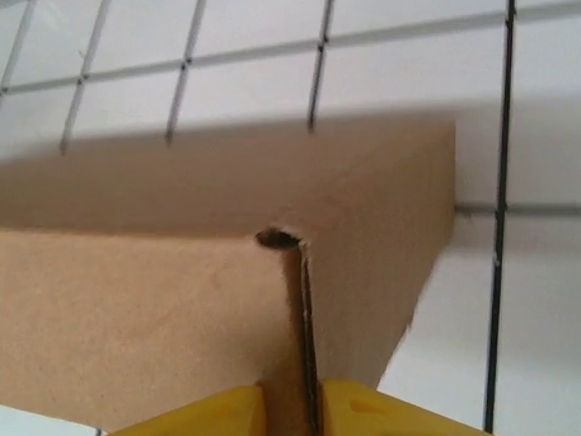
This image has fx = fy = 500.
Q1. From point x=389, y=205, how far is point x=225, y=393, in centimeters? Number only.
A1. 6.2

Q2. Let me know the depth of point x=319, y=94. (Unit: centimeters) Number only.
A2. 28.3

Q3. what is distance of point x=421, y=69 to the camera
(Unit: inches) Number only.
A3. 10.3

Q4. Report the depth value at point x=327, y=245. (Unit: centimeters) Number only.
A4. 8.7

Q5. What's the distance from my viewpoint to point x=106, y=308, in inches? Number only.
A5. 3.9

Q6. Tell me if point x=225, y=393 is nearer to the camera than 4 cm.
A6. no

